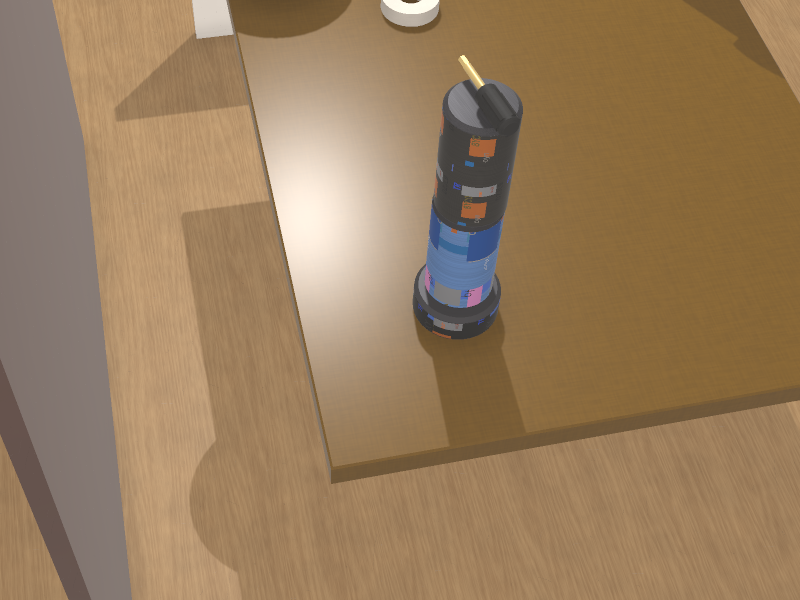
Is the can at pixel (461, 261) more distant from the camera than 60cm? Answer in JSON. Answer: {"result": true}
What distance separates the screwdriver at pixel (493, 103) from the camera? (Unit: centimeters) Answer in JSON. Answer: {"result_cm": 99.0}
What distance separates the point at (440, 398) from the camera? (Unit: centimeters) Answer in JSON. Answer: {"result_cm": 117.6}
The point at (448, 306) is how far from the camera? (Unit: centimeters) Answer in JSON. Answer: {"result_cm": 119.2}
